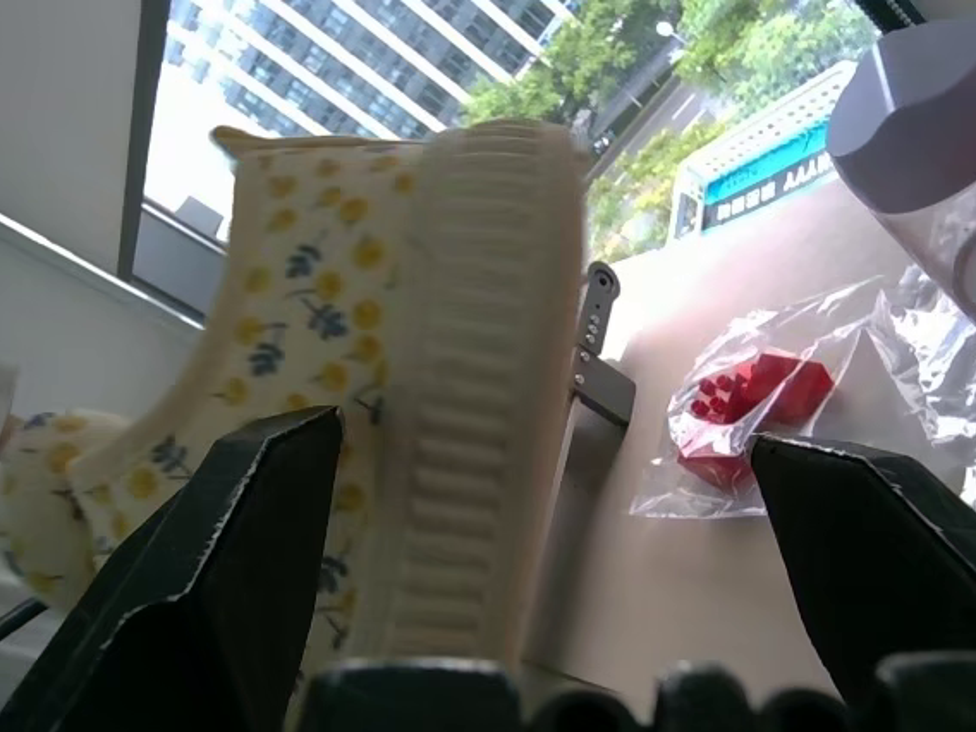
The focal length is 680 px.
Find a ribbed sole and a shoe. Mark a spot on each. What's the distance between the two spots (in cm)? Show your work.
Ribbed sole: at (476, 396), depth ≈ 11.1 cm
Shoe: at (399, 291), depth ≈ 12.0 cm
Offset across the image ≈ 2.3 cm
Depth offset = 12.0 − 11.1 = 0.9 cm
Distance = √(offset across the image² + depth offset²) = √(2.3² + 0.9²) = 2.5 cm
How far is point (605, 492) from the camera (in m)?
0.51
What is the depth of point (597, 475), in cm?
53.5
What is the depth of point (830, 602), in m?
0.08
